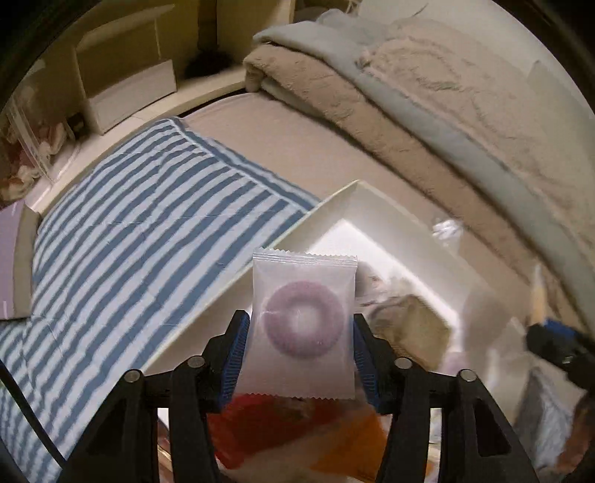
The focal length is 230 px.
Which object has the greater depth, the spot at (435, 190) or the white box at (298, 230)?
spot at (435, 190)
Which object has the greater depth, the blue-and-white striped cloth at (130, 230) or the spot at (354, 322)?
blue-and-white striped cloth at (130, 230)
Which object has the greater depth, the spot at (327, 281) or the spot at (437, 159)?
spot at (437, 159)
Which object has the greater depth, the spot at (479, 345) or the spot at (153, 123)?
spot at (153, 123)
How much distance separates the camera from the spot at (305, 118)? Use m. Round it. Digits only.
0.30
